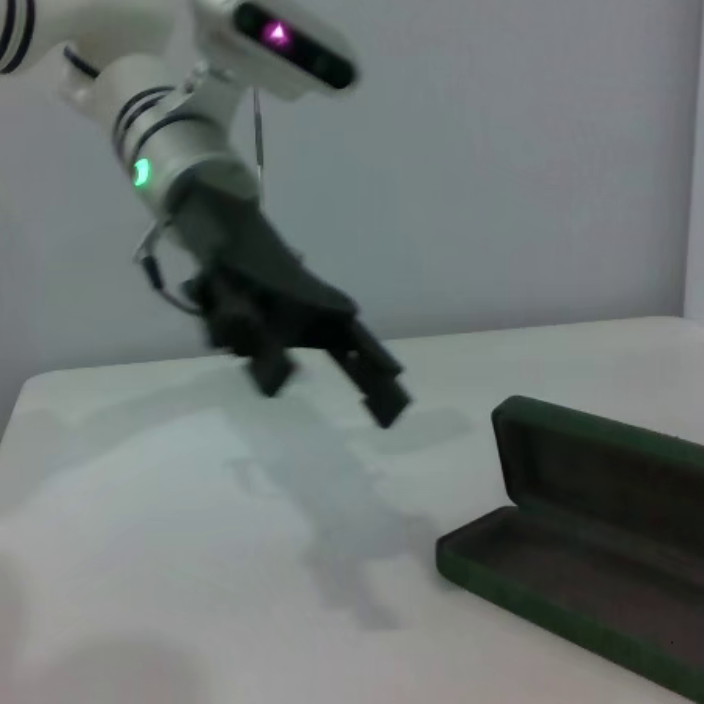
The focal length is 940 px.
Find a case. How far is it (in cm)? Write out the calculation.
Position in the image: (587, 555)
Edges: (580, 645), (668, 437)
Span in pixels = √((668 − 580)² + (645 − 437)²) = 226 px
Physical span ≈ 10.4 cm
Depth = focal length × physical span ÷ span in pixels = 940 × 10.4 ÷ 226 = 43.3 cm
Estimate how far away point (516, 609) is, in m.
0.448
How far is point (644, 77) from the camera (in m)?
0.825
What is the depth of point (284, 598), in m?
0.467
